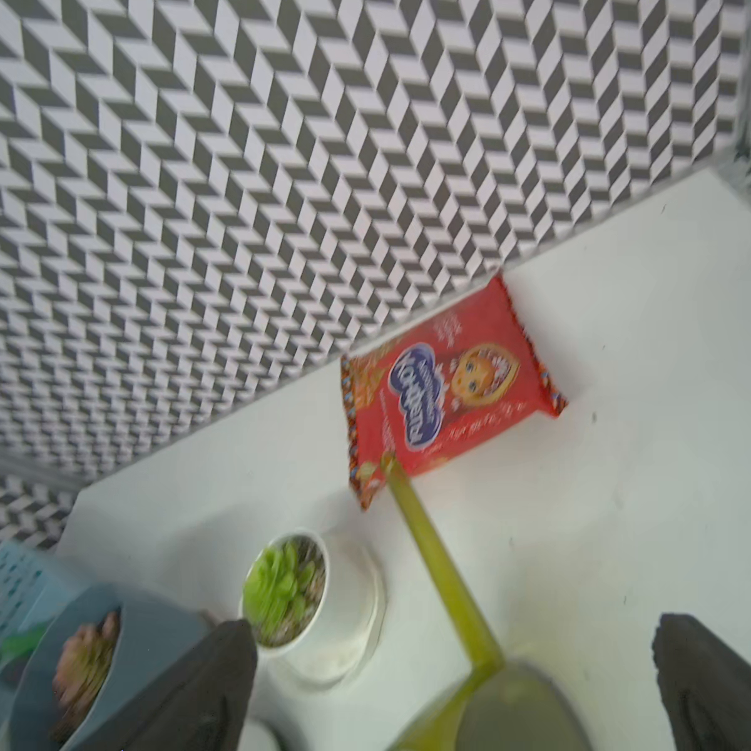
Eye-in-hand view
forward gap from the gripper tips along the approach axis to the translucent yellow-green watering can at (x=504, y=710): 11.5 centimeters.
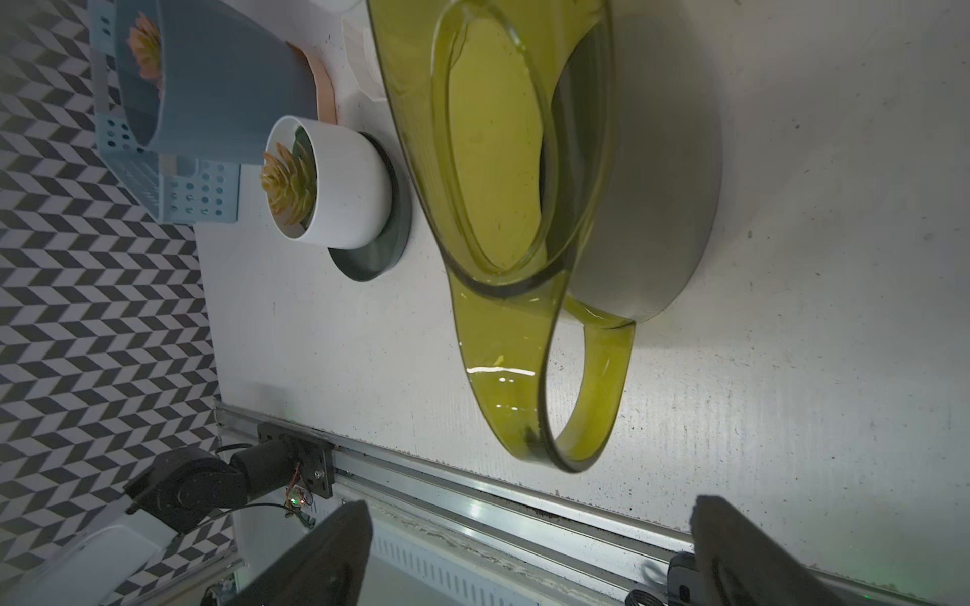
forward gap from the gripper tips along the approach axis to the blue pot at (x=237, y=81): 26.4 centimeters.
